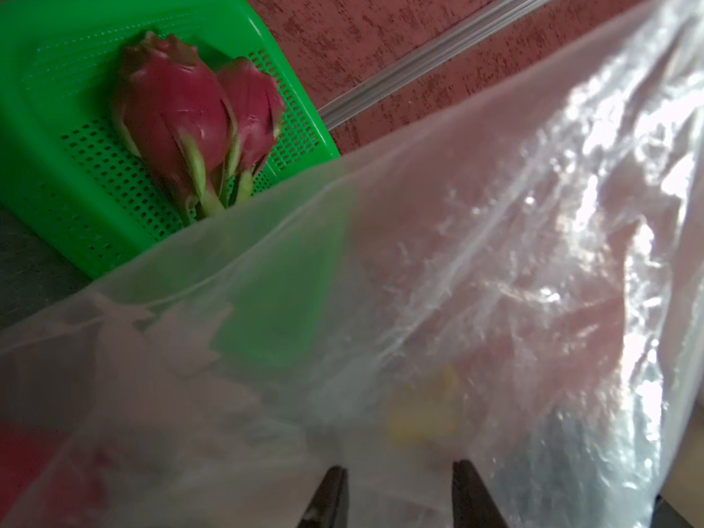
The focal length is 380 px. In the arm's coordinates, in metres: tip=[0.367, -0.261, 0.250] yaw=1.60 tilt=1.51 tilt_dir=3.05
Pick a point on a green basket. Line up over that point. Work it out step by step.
Green basket: pixel (58, 166)
Where the gripper would land: left of the picture
Gap right in the picture ≈ -0.103 m, after correcting for the viewing angle (in raw pixels, the point is right of the landing spot)
Gap up in the picture ≈ 0.130 m
Picture right, in the arm's axes = (cos(yaw), sin(yaw)) = (cos(1.60), sin(1.60)) = (-0.029, 1.000)
Picture up, in the arm's axes = (-sin(yaw), cos(yaw)) = (-1.000, -0.029)
Move = gap right × picture right + gap up × picture up = -0.103 × (-0.029, 1.000) + 0.130 × (-1.000, -0.029) = (-0.127, -0.107) m
New position = tip + move = (0.367, -0.261) + (-0.127, -0.107) = (0.240, -0.368) m
Length of the move = √((-0.127)² + (-0.107)²) = 0.166 m
Already lined up (within 0.02 m)? 0.166 ≥ 0.02, so no
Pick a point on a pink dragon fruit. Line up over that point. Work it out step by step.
Pink dragon fruit: pixel (174, 117)
Where the gripper would land: left of the picture
Gap right in the picture ≈ -0.097 m, after correcting for the viewing angle (in raw pixels, the point is right of the landing spot)
Gap up in the picture ≈ 0.263 m
Picture right, in the arm's axes = (cos(yaw), sin(yaw)) = (cos(1.60), sin(1.60)) = (-0.029, 1.000)
Picture up, in the arm's axes = (-sin(yaw), cos(yaw)) = (-1.000, -0.029)
Move = gap right × picture right + gap up × picture up = -0.097 × (-0.029, 1.000) + 0.263 × (-1.000, -0.029) = (-0.260, -0.105) m
New position = tip + move = (0.367, -0.261) + (-0.260, -0.105) = (0.107, -0.366) m
Length of the move = √((-0.260)² + (-0.105)²) = 0.280 m
Already lined up (within 0.02 m)? 0.280 ≥ 0.02, so no
